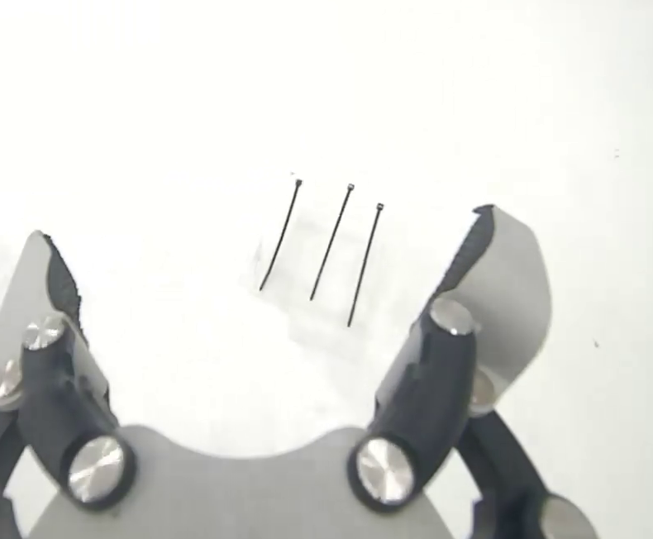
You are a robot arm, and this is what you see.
(1) Can you tell how far the point at (341, 189) is from the camera in cm? No need to be exact.
Solution: about 33 centimeters
(2) the point at (623, 340) further from lens than the point at (23, 128)
Solution: no
(3) Tell me whether the point at (470, 329) is closer to the camera than the point at (143, 198).
Solution: yes
(4) Give the 3D distance separating the point at (483, 163) and the point at (23, 128). (in cm) No need to be exact.
Solution: about 50 centimeters
(5) What's the depth to the point at (473, 43) in cm? No need to be exact.
Solution: about 33 centimeters
